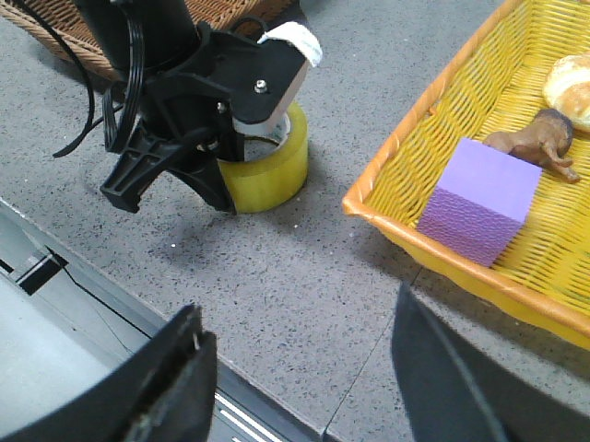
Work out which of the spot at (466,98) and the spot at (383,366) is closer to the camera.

the spot at (383,366)

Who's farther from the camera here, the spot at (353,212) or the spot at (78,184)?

the spot at (78,184)

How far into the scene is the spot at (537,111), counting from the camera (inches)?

about 16.9in

